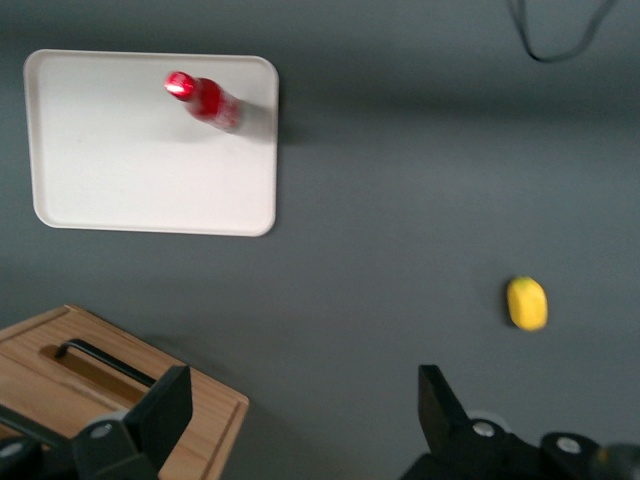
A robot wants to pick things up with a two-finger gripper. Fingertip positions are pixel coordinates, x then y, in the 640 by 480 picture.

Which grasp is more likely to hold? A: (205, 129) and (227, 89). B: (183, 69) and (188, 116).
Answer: B

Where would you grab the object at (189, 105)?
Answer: [[184, 114], [208, 76]]

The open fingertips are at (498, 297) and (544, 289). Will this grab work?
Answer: Yes

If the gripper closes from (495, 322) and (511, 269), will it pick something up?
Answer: No

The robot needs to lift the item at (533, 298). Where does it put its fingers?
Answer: [[497, 314], [545, 286]]

